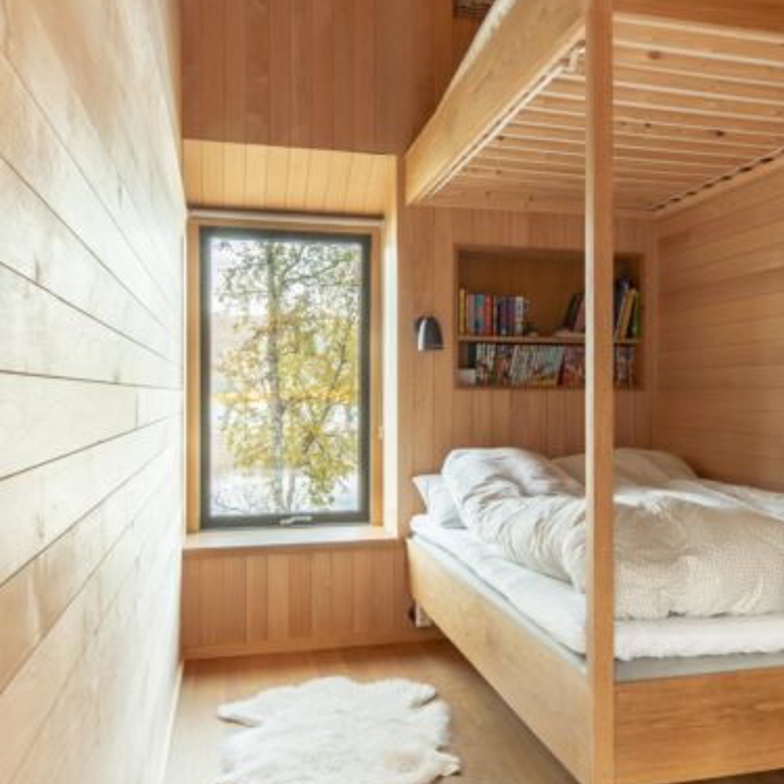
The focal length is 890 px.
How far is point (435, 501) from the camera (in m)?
3.744
